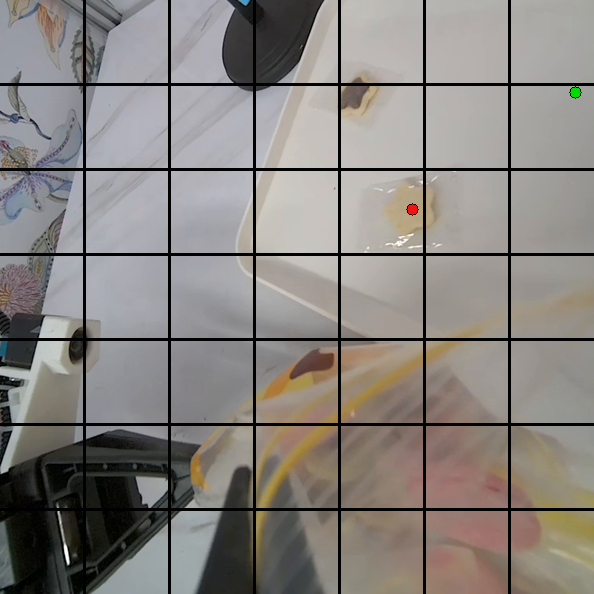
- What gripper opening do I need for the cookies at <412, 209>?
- 3.0 cm.
